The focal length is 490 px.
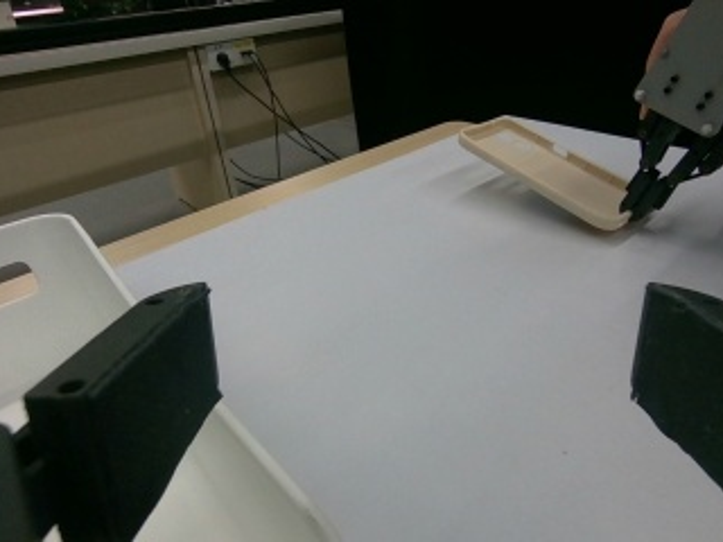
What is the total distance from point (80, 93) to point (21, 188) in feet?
1.059

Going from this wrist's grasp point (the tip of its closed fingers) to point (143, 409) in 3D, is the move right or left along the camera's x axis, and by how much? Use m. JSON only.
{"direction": "left", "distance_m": 0.046}

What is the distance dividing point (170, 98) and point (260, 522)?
167.0 cm

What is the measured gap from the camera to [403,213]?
1.526 ft

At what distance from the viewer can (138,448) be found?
7.0cm

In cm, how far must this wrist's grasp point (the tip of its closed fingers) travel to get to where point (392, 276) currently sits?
26.1

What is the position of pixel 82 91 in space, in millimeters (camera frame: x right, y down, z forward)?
(-803, -519, 1449)

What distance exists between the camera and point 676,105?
28.8cm

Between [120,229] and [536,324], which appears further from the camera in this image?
[120,229]

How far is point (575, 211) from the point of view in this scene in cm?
39.8

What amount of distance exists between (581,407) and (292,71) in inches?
70.12

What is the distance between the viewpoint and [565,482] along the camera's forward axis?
0.216 meters

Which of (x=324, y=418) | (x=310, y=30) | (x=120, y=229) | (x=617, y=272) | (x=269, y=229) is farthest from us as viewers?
(x=120, y=229)

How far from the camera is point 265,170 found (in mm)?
2146

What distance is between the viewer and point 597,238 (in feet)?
1.291

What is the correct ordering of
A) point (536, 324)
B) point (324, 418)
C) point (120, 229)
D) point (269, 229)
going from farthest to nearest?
point (120, 229), point (269, 229), point (536, 324), point (324, 418)

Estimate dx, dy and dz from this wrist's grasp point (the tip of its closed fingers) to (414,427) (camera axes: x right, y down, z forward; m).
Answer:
(0.012, 0.073, 0.138)

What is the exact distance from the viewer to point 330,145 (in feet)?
7.404

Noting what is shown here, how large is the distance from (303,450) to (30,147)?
1.557 metres

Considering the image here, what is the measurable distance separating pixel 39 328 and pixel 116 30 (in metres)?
0.943

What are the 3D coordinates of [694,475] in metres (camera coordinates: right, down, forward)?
(0.151, 0.093, 0.212)

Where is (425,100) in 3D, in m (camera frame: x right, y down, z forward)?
(0.203, -0.531, 1.516)

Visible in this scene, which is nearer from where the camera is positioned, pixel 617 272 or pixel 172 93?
pixel 617 272

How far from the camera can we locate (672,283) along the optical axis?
334 mm

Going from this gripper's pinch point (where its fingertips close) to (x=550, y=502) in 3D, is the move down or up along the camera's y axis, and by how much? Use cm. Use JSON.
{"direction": "down", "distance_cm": 9.3}

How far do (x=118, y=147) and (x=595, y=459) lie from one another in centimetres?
166.6
